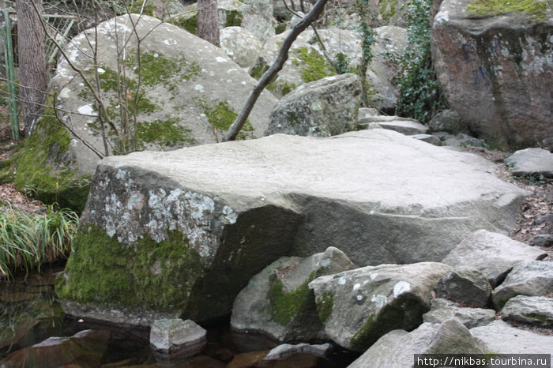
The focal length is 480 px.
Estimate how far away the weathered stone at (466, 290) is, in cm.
291.0
